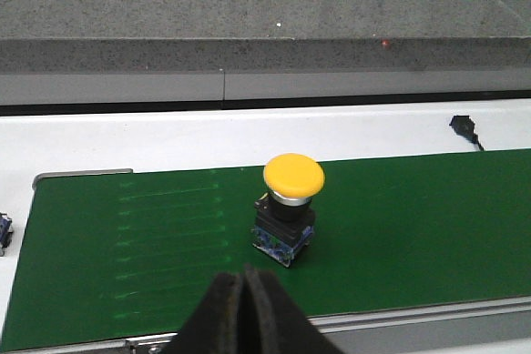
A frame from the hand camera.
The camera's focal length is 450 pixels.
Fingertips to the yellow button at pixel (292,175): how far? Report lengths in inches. 7.1
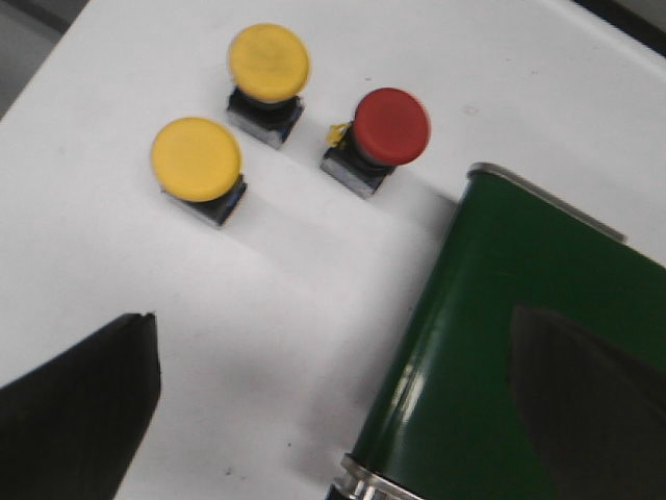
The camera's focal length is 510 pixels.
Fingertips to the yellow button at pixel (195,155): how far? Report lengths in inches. 5.4
